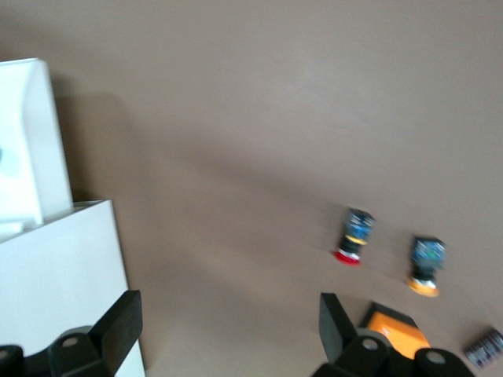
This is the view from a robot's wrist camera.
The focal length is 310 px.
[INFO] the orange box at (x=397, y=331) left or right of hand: Right.
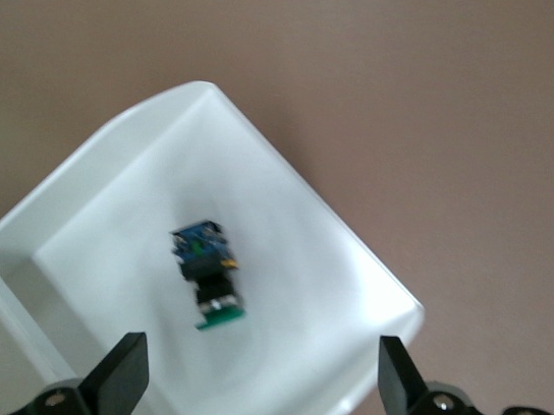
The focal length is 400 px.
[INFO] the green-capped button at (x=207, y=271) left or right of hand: Left.
